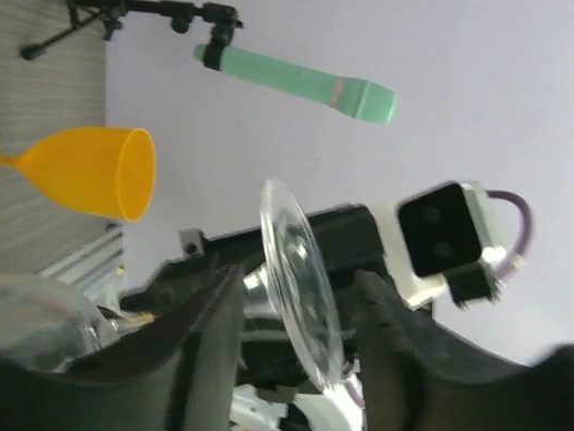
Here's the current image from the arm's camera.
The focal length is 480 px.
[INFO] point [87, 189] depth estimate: 40.2 cm
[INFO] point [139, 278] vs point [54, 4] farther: Point [139, 278]
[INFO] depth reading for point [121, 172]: 45.7 cm
